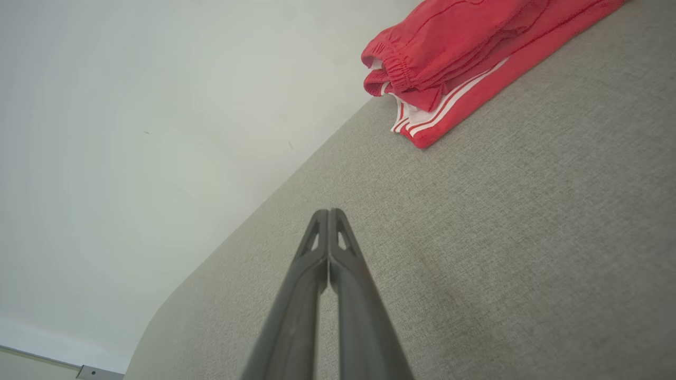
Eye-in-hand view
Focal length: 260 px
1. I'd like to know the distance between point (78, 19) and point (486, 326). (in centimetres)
About 74 centimetres, straight-line.
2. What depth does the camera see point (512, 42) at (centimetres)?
Approximately 22 centimetres.
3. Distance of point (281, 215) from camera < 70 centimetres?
yes
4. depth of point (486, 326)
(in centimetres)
Roughly 14 centimetres from the viewpoint.
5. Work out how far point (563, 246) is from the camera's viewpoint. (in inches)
Maybe 5 inches.
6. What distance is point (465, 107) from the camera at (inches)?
About 9 inches.
